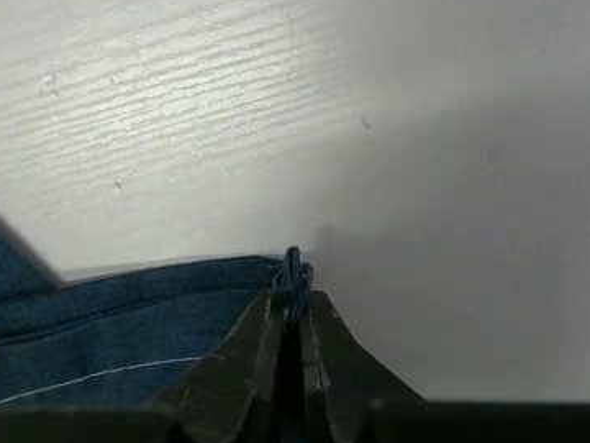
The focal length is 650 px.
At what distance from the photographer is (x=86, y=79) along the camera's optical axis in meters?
0.144

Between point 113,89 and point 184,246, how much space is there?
0.039 metres

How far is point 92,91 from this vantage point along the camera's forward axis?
145 millimetres

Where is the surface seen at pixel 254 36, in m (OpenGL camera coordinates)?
(-0.009, 0.040, -0.138)

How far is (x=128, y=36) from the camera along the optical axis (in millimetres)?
141

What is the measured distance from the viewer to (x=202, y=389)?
8.6 centimetres

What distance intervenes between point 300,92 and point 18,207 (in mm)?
73

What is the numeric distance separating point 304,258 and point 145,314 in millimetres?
39

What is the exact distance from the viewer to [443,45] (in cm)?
13.5

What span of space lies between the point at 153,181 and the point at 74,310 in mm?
36

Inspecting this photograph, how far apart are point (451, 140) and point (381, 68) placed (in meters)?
0.022

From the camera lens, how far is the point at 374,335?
0.152 m

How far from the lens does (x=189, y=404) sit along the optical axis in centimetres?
8.1

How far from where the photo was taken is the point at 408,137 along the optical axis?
0.140 metres

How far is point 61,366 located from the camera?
6.06 inches

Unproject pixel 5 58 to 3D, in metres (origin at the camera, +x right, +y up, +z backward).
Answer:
(-0.066, 0.037, -0.145)

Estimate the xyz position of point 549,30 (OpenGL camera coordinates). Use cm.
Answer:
(5.3, 3.9, -13.2)
